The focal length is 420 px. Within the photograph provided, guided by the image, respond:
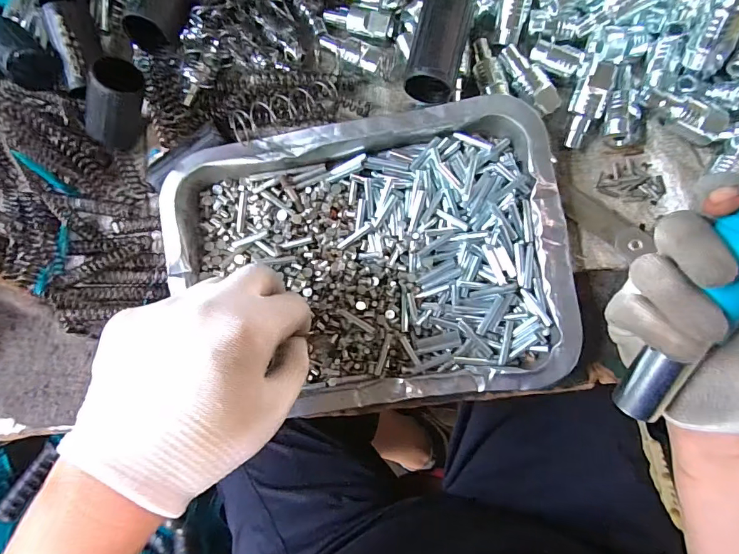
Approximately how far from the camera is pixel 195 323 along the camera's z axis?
0.197m

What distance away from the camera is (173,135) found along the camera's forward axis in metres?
0.315

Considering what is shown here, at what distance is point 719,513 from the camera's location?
0.785 feet

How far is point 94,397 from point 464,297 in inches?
8.17

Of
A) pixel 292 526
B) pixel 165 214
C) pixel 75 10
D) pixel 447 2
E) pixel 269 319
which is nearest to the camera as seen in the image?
pixel 269 319

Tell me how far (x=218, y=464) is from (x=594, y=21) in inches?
13.19

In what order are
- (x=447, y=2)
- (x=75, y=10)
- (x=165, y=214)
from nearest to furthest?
(x=447, y=2) < (x=165, y=214) < (x=75, y=10)

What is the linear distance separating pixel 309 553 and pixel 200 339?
0.335 m

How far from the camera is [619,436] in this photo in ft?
1.232

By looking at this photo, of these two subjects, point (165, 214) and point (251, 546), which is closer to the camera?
point (165, 214)

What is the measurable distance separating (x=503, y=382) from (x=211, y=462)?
0.165 metres

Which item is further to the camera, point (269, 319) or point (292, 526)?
point (292, 526)

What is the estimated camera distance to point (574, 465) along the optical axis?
36.9 cm

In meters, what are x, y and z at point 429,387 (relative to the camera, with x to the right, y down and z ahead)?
(0.037, 0.067, 0.254)

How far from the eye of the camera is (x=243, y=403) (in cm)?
19.4

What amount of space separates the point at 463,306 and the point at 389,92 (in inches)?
6.67

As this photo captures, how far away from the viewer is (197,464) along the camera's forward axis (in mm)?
186

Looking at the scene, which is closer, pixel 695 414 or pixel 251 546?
pixel 695 414

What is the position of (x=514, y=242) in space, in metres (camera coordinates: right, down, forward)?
(0.093, -0.022, 0.269)

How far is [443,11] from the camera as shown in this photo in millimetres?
260

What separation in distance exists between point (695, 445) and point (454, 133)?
0.785 ft

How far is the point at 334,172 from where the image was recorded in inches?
11.43

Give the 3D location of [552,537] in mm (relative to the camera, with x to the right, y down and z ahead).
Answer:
(151, 214, 345)
